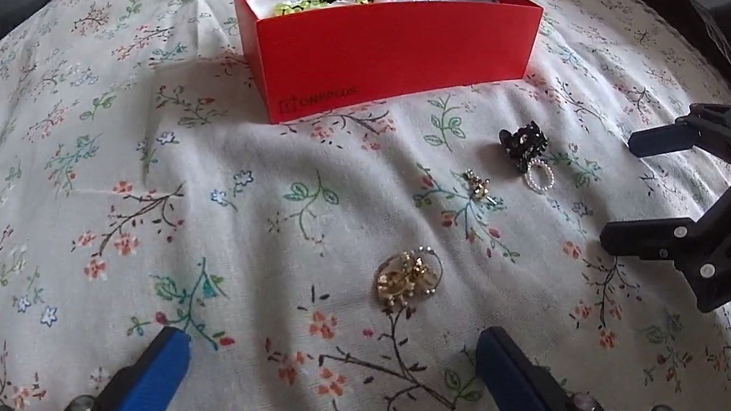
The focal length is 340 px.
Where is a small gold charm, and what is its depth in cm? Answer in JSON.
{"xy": [408, 274], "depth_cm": 12.1}
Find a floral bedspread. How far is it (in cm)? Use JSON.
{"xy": [108, 189], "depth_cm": 14.1}
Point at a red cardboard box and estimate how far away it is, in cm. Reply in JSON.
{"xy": [331, 57], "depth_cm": 14.4}
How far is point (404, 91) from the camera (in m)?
0.174
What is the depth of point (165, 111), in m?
0.165
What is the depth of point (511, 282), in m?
0.117
